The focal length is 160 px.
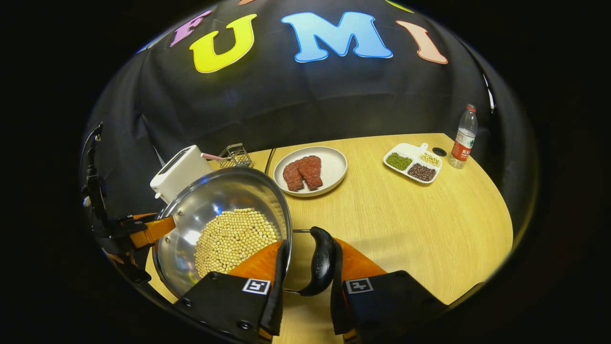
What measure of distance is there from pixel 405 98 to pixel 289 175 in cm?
54.7

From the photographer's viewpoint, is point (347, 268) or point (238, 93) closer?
point (347, 268)

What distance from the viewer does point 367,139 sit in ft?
1.750

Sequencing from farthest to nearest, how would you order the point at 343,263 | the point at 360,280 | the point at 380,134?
1. the point at 380,134
2. the point at 343,263
3. the point at 360,280

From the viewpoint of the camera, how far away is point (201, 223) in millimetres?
221

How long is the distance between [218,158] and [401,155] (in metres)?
0.568

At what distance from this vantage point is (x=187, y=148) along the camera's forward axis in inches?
15.81

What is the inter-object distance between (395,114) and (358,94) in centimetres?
17.6

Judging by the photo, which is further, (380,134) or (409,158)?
(380,134)

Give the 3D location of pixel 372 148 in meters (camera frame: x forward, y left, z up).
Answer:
(0.477, -0.221, 0.104)

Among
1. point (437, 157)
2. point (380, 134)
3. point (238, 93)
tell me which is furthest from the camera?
point (380, 134)

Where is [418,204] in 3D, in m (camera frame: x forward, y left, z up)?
(0.270, -0.250, -0.073)

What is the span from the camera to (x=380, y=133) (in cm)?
54.6

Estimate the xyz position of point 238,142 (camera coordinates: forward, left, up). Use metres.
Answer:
(0.628, 0.306, 0.170)

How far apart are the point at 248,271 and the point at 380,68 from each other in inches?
25.80

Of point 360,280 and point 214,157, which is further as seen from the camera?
point 214,157

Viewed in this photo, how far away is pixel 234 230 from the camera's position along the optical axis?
20.6cm

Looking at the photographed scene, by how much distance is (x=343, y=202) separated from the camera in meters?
0.336

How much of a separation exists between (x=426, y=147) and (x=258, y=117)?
2.046 ft

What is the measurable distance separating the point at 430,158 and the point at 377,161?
181 millimetres

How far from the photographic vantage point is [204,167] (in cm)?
45.2

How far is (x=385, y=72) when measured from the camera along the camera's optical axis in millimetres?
374

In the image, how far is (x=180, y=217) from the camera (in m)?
0.202
